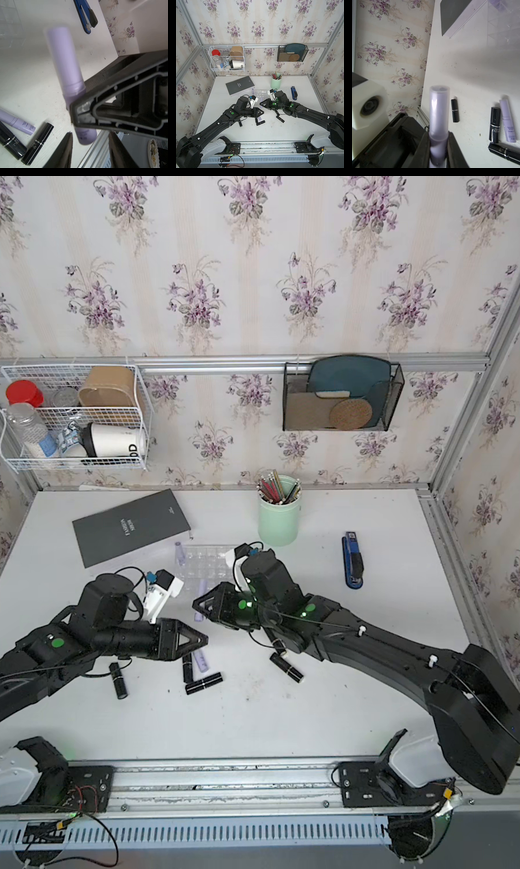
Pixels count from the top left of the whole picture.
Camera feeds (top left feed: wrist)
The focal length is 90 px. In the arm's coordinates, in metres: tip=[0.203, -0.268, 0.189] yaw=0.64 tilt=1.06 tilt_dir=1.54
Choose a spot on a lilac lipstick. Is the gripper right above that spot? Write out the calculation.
Lilac lipstick: pixel (66, 62)
Spot straight below the gripper: (31, 123)
Error right in the picture ~ -0.051 m (as if seen from straight overhead; perspective puts the point's pixel right of the landing spot)
Error up in the picture ~ 0.048 m
Picture right, in the arm's axes = (cos(yaw), sin(yaw)) = (cos(0.64), sin(0.64)) = (0.802, 0.597)
Picture up, in the arm's axes = (-sin(yaw), cos(yaw)) = (-0.597, 0.802)
Move = error right * picture right + error up * picture up = -0.051 * (0.802, 0.597) + 0.048 * (-0.597, 0.802) = (-0.070, 0.008) m
New position = tip + move = (0.203, -0.268) + (-0.070, 0.008) = (0.133, -0.260) m
Distance to move = sqrt((-0.070)**2 + 0.008**2) = 0.070 m
Lined up (within 0.02 m)? 0.070 >= 0.02, so no
